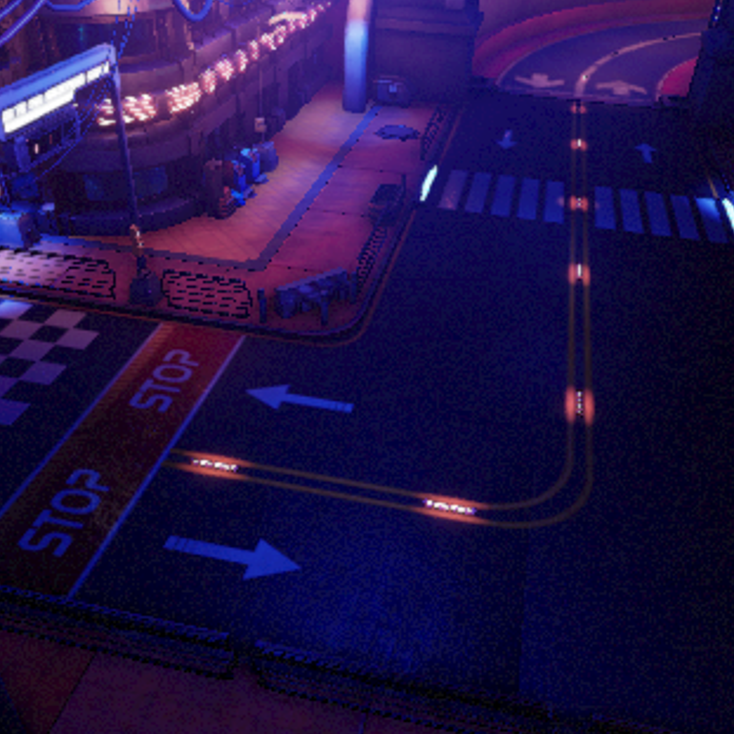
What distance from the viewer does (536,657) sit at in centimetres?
1372

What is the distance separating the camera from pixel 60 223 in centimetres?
2701

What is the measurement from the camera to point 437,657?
44.7 feet

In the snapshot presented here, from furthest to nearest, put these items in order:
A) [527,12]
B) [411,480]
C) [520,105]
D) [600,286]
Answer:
[527,12] → [520,105] → [600,286] → [411,480]

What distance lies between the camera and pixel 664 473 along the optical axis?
1821cm

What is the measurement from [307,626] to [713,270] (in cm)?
2089

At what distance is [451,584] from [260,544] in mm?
4101

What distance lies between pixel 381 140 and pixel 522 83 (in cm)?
1524

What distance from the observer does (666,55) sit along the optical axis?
5605 cm

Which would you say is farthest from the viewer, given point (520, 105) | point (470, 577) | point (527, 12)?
point (527, 12)

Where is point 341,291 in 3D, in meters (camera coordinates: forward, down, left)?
(24.07, -2.28, 0.83)

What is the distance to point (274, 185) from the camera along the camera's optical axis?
3207cm

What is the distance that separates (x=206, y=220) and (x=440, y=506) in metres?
16.6

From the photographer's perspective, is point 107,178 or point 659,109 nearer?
point 107,178

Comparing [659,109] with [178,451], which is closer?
[178,451]

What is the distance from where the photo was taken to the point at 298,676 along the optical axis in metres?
12.4

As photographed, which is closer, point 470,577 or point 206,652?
point 206,652

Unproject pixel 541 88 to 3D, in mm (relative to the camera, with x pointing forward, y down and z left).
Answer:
(47226, -16613, -10546)

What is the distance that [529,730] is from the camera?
38.6 ft

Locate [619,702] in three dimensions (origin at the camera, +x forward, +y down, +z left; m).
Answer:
(13.01, 5.99, -4.49)

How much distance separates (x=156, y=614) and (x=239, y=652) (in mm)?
1866

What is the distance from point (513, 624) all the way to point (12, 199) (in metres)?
23.3

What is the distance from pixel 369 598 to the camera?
48.2 ft
